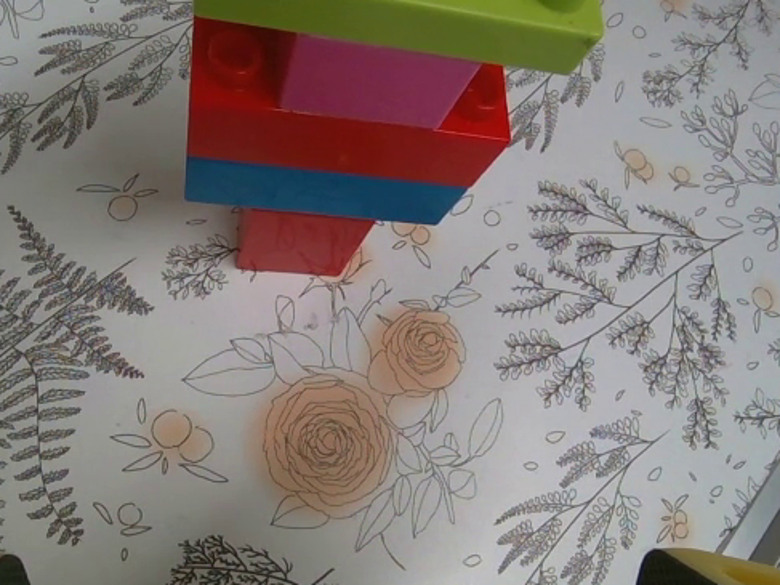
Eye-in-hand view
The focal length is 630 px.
Input: Passing an item from the spot of the lime-green brick at (511, 16) to the spot of the magenta brick at (337, 79), which image direction does it move: right or left? Return JSON.
Output: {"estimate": "left"}
Input: If the image were rotated 180 degrees, which side of the magenta brick at (337, 79) would the lime-green brick at (511, 16) be on, left or right? Return JSON.
Output: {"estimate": "left"}
